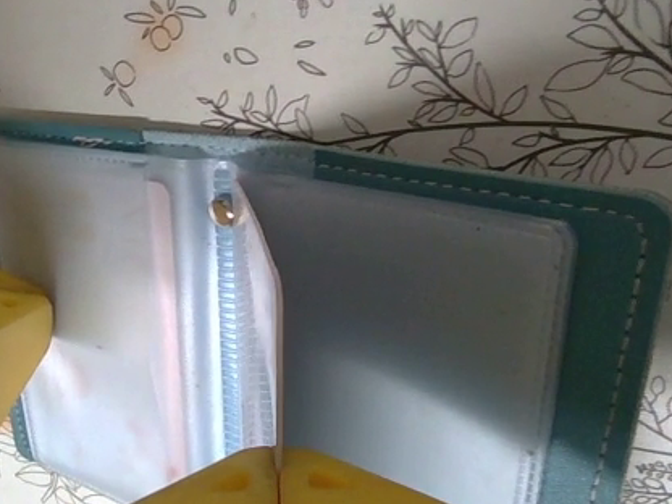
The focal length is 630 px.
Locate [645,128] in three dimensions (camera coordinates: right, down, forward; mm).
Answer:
(46, -19, 100)

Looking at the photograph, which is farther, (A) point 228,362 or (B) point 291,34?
(A) point 228,362

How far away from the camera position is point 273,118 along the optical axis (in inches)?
4.82

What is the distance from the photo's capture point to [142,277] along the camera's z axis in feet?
0.449

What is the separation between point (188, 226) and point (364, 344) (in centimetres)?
4.4

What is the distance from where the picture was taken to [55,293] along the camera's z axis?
5.92 inches

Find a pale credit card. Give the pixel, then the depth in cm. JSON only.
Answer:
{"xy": [268, 320], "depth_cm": 13.2}

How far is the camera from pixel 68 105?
0.463 ft

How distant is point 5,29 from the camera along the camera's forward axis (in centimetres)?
14.2

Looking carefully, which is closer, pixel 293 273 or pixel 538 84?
pixel 538 84

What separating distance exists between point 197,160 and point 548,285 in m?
0.070

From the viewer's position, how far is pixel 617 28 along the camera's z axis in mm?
97

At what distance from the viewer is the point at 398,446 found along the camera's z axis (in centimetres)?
12.8

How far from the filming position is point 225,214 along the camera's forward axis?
128 mm

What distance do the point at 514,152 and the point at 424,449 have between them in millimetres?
59

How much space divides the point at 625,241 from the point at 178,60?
0.089 metres

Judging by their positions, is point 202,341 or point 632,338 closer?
point 632,338

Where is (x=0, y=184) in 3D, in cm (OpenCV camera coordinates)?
(-8.3, -1.7, 14.8)
